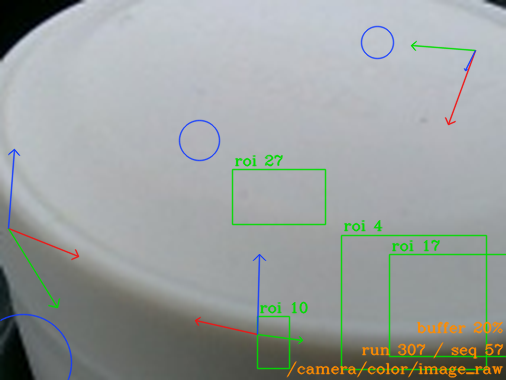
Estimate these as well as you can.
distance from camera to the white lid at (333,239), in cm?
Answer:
5.0
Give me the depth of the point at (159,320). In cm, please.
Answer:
4.6
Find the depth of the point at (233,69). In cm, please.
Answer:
6.4
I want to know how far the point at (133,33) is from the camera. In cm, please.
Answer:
6.7
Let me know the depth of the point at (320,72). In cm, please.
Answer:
6.4
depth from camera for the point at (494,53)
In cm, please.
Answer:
6.9
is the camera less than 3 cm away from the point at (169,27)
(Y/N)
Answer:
N
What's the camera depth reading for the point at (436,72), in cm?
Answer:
6.6
